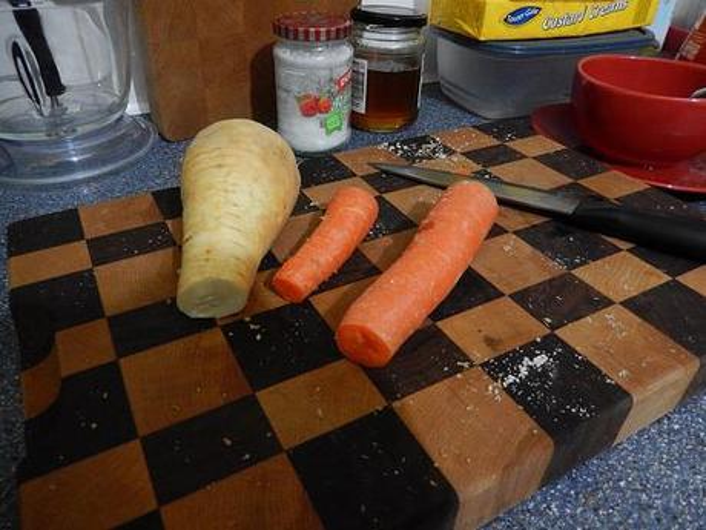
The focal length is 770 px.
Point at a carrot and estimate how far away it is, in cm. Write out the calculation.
Pixel: (418, 275)
Edges: (352, 360), (488, 189)
Apparent size = √((488 − 352)² + (360 − 189)²) = 218 px
True size ≈ 11.3 cm
Distance = focal length × true size ÷ apparent size = 770 × 11.3 ÷ 218 = 39.9 cm
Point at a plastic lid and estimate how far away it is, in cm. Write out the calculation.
Pixel: (557, 43)
Edges: (435, 33), (656, 42)
Apparent size = √((656 − 435)² + (42 − 33)²) = 221 px
True size ≈ 17.5 cm
Distance = focal length × true size ÷ apparent size = 770 × 17.5 ÷ 221 = 61.0 cm
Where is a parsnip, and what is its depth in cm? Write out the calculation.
Pixel: (230, 212)
Edges: (204, 317), (254, 122)
Apparent size = √((254 − 204)² + (317 − 122)²) = 201 px
True size ≈ 11.1 cm
Distance = focal length × true size ÷ apparent size = 770 × 11.1 ÷ 201 = 42.5 cm
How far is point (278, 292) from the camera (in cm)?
41.0
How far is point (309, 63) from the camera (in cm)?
52.3
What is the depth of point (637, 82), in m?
0.591
